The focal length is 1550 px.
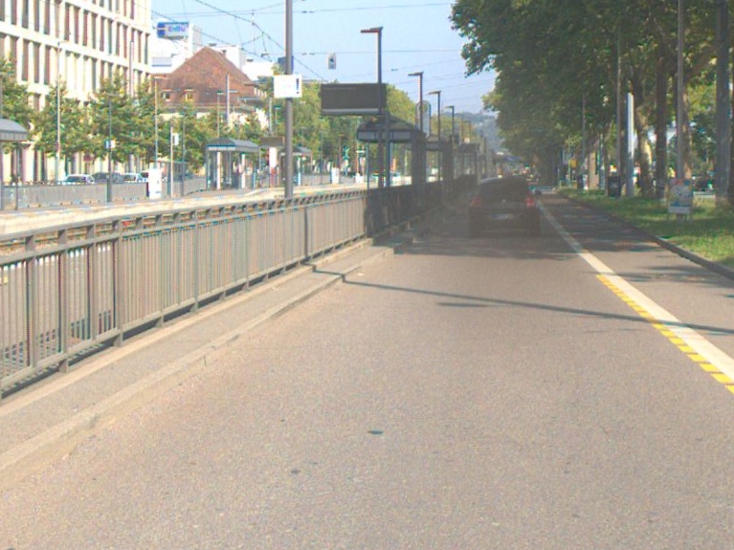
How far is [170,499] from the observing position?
7.33m

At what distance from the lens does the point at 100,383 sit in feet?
33.8

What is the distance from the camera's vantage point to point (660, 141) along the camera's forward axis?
224 ft

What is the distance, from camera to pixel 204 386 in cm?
1115

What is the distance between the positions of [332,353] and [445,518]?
648 cm

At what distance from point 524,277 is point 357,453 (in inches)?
614

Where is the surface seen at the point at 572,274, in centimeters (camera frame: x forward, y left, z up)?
(2523, -334, 3)

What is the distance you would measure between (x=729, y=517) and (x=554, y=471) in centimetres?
117

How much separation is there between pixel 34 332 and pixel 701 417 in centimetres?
439

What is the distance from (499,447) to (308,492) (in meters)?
1.78

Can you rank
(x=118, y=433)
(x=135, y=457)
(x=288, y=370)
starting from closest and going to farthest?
1. (x=135, y=457)
2. (x=118, y=433)
3. (x=288, y=370)

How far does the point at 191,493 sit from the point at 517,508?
1552mm

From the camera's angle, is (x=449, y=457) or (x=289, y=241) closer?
(x=449, y=457)

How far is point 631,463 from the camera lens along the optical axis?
8.57 metres

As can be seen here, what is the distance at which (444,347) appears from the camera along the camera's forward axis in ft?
46.4

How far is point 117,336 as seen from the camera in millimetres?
11675

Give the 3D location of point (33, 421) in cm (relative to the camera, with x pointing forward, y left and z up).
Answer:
(873, 188, -78)

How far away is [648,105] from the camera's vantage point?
2955 inches

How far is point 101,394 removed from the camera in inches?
389

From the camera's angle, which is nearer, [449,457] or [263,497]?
[263,497]

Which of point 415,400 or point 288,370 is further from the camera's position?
point 288,370

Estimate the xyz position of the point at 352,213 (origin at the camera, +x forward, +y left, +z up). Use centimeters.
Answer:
(2876, 26, 109)

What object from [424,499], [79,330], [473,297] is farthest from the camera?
[473,297]
